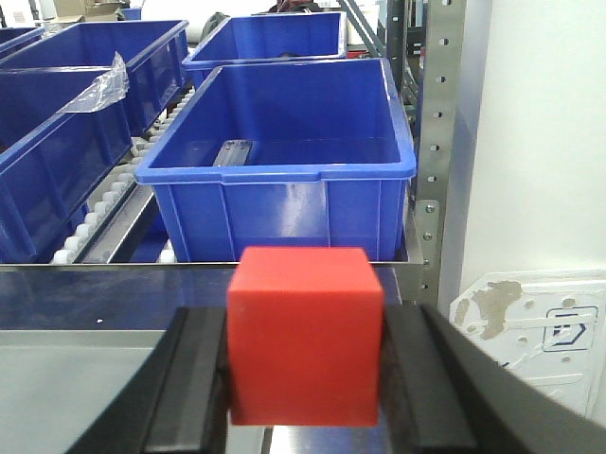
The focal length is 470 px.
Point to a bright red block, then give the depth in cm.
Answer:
(305,335), 9.8 cm

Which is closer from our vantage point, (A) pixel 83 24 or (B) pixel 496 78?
(B) pixel 496 78

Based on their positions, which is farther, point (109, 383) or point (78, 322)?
point (78, 322)

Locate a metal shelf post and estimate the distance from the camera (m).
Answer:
(440, 142), 0.699 m

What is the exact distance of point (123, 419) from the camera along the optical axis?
0.076 metres

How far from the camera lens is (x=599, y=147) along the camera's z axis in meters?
0.773

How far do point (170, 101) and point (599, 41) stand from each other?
0.946 m

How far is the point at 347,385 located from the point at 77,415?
40.4cm

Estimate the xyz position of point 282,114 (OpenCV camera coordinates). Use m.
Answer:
(-0.041, -0.200, 0.970)

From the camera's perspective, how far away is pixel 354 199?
0.589 meters

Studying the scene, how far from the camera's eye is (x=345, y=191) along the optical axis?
1.911ft

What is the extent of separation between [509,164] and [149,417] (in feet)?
2.698

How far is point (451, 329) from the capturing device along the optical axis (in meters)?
0.102

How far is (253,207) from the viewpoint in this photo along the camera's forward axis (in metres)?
0.607

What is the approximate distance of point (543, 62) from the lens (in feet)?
2.379

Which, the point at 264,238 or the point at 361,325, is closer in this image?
the point at 361,325

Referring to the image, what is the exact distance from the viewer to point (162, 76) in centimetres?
117.8

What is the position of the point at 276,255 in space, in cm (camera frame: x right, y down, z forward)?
(-0.6, 1.1, 11.0)
